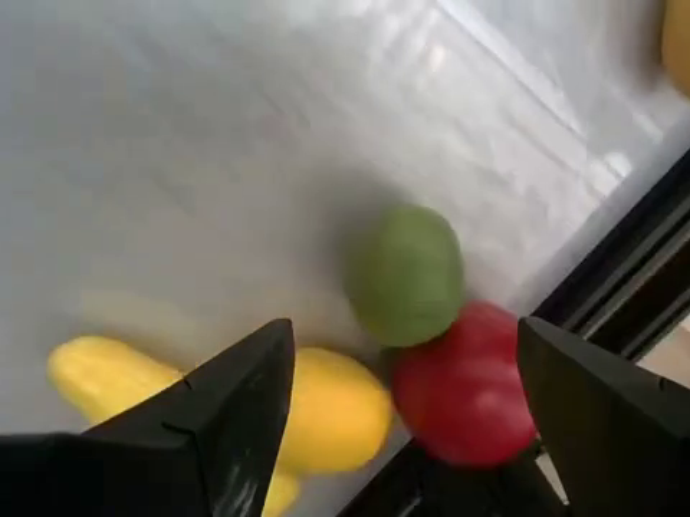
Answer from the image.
How far away from the viewer does the surface at (x=36, y=351) sit?
Answer: 18.7 centimetres
I'd like the distance from the camera to the round green toy fruit @ (x=408, y=273).
Answer: 16.5 centimetres
What distance is there between the round red toy fruit @ (x=466, y=384) and the surface at (x=672, y=470)?
Answer: 11.9 centimetres
Find how much deeper the surface at (x=572, y=319) is than the surface at (x=232, y=181) in this image.
Answer: 6.6 centimetres
